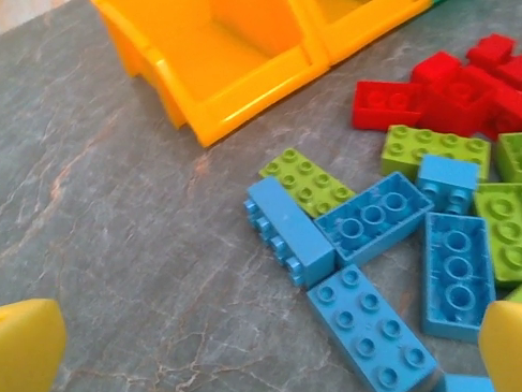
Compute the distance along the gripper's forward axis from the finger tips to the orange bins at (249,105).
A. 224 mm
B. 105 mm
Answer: A
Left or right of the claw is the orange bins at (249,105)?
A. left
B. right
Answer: A
